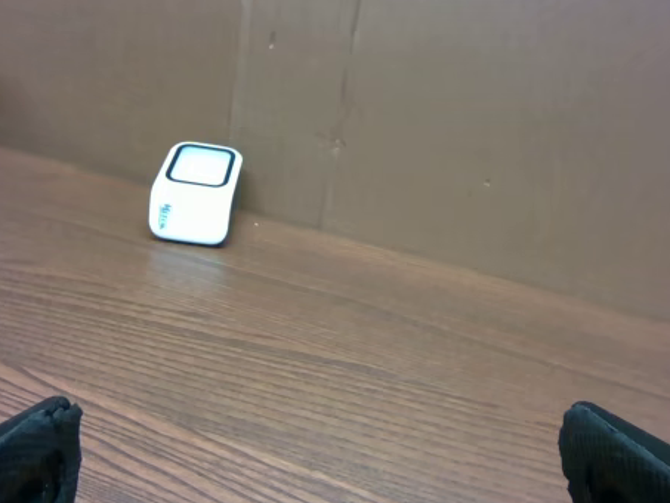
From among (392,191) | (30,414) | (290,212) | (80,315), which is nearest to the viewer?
(30,414)

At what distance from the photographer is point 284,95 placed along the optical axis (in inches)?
23.89

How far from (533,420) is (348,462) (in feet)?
0.541

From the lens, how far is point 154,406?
33.2 cm

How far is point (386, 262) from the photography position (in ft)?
1.983

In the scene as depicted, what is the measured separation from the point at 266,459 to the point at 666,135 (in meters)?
0.520

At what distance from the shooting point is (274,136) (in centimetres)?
63.2

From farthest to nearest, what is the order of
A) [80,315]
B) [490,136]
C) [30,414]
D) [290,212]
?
[290,212]
[490,136]
[80,315]
[30,414]

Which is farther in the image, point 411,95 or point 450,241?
point 450,241

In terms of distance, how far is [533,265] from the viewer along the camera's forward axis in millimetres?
606

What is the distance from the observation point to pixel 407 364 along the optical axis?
16.73 inches

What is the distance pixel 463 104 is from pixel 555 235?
19.6cm

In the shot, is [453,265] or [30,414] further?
[453,265]

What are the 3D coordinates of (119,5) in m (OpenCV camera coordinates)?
(-0.284, -0.323, 0.621)

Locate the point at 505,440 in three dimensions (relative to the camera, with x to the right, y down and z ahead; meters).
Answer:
(0.128, 0.142, 0.361)

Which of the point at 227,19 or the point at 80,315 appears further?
the point at 227,19

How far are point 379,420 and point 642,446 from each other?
0.301 meters

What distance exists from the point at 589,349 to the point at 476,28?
0.364 meters

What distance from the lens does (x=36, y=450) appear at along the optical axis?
8.1cm

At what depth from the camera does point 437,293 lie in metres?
0.553

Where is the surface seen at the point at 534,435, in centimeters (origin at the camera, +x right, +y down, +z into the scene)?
(15.4, 14.2, 37.0)

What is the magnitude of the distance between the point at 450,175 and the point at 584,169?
151mm

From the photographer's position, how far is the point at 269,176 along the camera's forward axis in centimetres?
65.5
